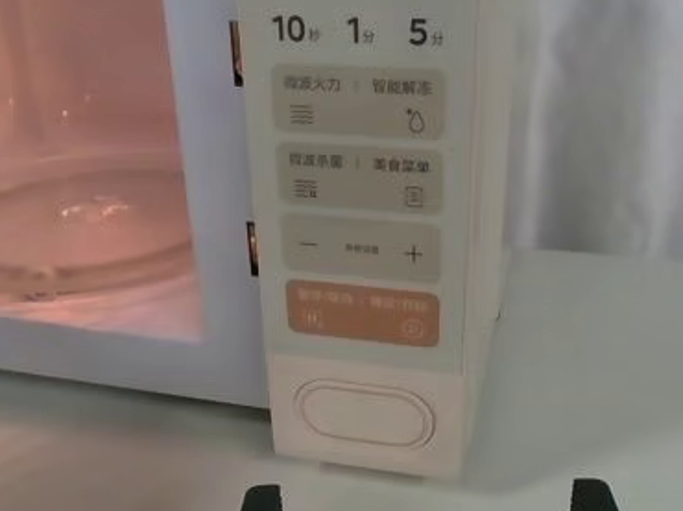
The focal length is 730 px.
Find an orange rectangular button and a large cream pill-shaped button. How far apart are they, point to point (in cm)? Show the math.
Orange rectangular button: at (322, 308), depth ~ 27.4 cm
Large cream pill-shaped button: at (342, 410), depth ~ 29.2 cm
Difference across the image ~ 4.2 cm
Depth difference = 29.2 - 27.4 = 1.8 cm
Total distance = sqrt(difference across the image**2 + depth difference**2) = sqrt(4.2**2 + 1.8**2) = 4.6 cm
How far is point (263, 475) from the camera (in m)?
0.318
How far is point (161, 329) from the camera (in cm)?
33.9
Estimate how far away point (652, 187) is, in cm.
58.4
